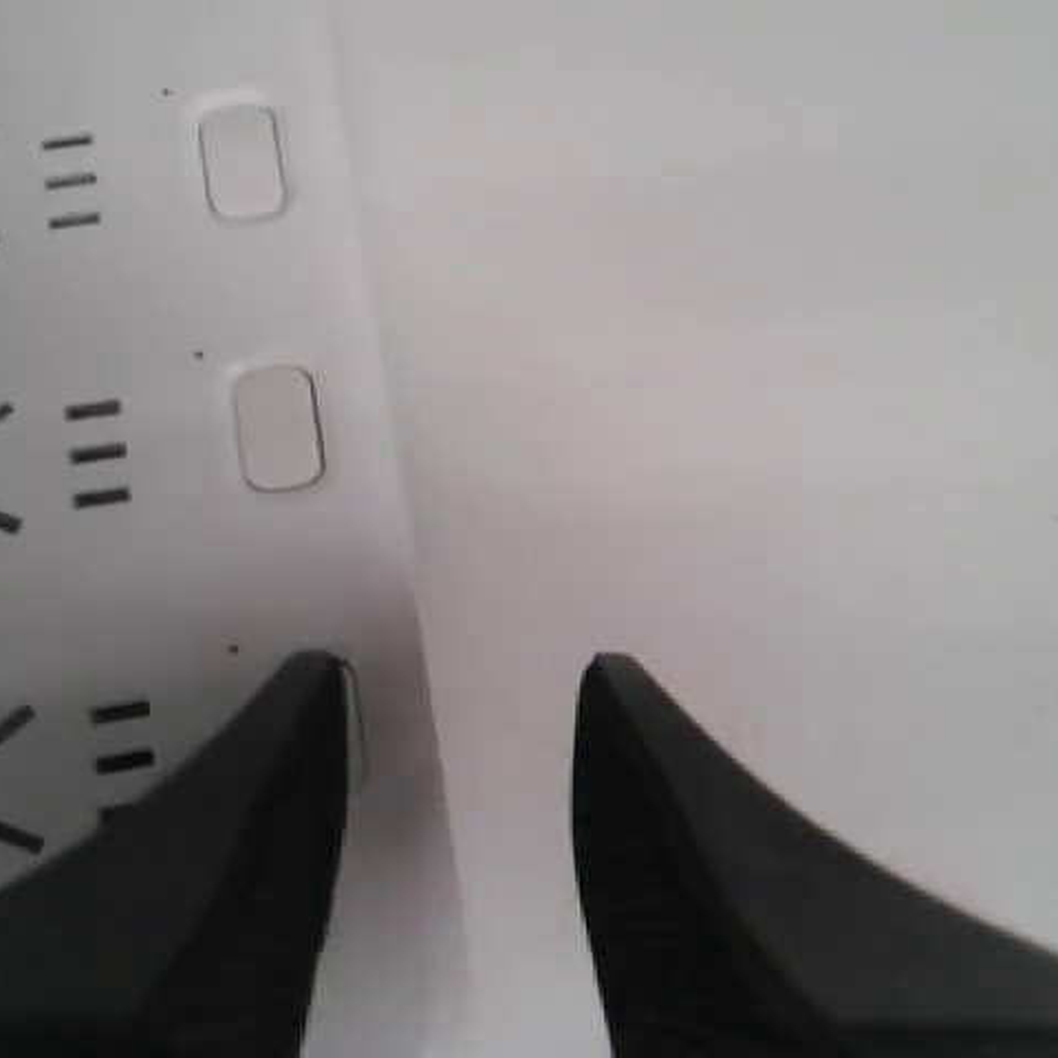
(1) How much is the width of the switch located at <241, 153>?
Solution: 1.1 cm
